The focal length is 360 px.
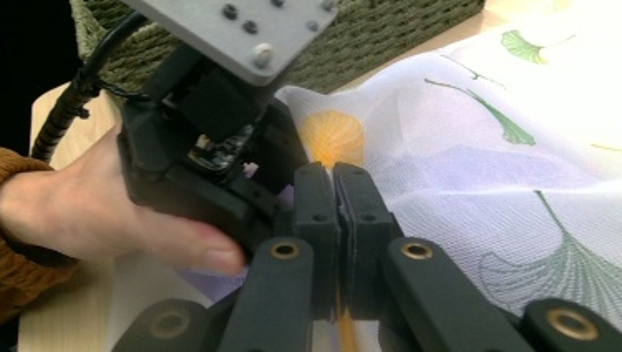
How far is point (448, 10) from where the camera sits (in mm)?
367

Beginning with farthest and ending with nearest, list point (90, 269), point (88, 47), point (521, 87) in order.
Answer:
point (521, 87) → point (90, 269) → point (88, 47)

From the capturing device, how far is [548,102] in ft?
0.94

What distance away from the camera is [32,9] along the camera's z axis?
0.72 metres

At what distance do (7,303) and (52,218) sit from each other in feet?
0.31

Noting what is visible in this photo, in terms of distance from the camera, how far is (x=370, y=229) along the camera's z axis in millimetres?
78

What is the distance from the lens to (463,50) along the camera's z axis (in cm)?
35.1

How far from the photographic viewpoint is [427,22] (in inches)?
14.18

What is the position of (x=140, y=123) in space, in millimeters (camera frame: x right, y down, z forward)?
(-62, -19, 128)

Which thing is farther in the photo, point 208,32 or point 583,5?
point 583,5

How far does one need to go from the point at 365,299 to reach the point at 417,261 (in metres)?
0.02

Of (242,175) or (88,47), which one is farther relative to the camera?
(88,47)

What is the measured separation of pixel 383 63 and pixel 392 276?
0.33 m

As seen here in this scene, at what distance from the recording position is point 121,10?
43.0 centimetres

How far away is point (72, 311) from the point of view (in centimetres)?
24.4

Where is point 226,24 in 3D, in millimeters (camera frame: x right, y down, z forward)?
(-23, -42, 97)
